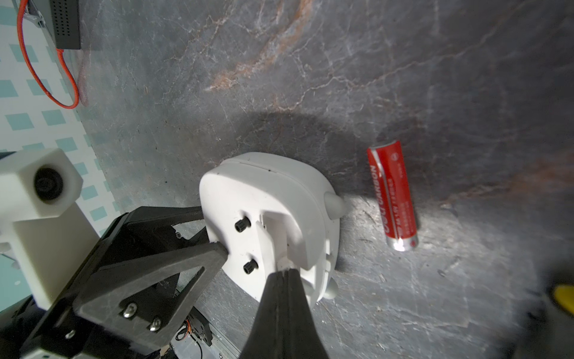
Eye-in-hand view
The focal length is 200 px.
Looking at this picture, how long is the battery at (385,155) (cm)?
4.8
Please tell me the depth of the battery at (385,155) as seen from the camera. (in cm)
8.4
